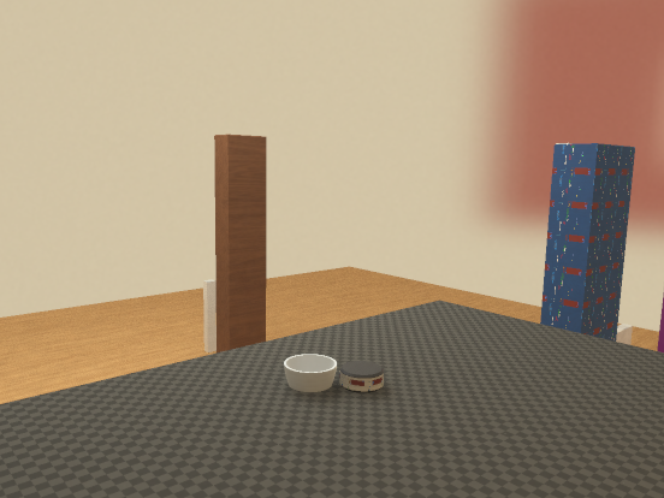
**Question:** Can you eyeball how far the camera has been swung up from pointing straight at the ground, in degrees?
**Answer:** 81°

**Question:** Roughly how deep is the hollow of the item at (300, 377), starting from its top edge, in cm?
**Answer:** 3.8 centimetres

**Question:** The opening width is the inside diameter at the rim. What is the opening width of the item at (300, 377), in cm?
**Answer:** 9.5 centimetres

